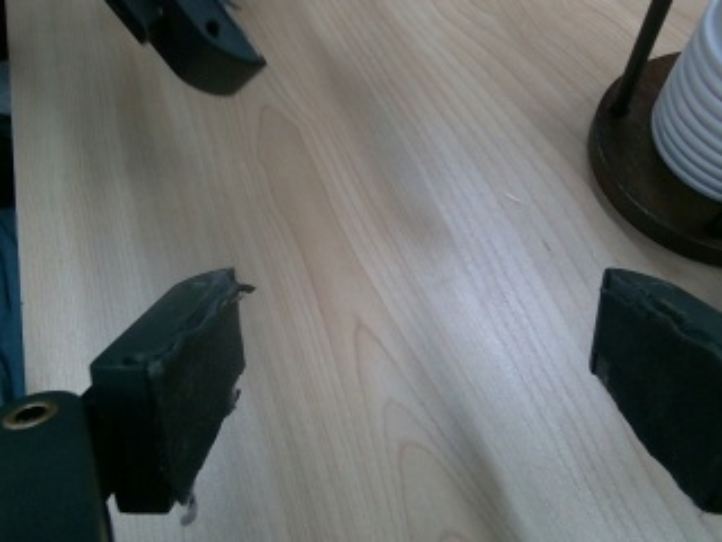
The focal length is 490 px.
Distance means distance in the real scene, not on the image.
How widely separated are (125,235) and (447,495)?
17.1cm

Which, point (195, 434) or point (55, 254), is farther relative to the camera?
point (55, 254)

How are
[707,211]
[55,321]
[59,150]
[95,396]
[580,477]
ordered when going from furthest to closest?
[59,150] → [55,321] → [707,211] → [580,477] → [95,396]

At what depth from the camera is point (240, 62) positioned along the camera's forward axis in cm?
10.3

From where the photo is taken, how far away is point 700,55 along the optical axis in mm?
160

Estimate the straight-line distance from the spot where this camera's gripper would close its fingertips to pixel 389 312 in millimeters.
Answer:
75

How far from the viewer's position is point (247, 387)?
0.591 feet

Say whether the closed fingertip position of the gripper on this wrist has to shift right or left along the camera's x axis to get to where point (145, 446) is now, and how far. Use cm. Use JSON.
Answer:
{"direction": "left", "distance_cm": 4.2}

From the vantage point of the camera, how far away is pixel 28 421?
64mm

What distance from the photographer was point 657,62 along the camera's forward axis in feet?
0.705

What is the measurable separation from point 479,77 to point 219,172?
133 mm

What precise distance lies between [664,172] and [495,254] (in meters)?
0.073

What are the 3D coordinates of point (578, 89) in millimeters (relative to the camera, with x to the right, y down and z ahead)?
(103, -86, 227)

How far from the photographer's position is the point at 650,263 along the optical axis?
0.600 ft

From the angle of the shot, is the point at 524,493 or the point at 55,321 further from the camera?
the point at 55,321

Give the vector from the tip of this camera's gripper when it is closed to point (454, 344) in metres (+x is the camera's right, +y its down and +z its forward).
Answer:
(0.021, 0.020, 0.066)

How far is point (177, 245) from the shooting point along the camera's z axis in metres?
0.214

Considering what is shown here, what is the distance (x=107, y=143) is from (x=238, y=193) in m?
0.081

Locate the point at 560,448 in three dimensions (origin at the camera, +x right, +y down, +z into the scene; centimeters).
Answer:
(6.5, 5.8, 15.7)

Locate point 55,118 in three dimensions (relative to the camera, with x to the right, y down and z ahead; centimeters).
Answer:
(-16.1, -8.0, 26.2)

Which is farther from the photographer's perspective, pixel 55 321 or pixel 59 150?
pixel 59 150

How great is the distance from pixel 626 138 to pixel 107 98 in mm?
256

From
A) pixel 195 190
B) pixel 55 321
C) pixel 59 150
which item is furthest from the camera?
pixel 59 150

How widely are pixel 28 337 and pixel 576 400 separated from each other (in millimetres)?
212

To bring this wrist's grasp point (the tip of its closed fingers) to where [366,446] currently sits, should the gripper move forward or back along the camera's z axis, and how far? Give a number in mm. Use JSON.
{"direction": "forward", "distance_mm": 53}

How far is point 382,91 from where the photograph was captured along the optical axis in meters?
0.241

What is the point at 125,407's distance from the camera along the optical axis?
0.214 ft
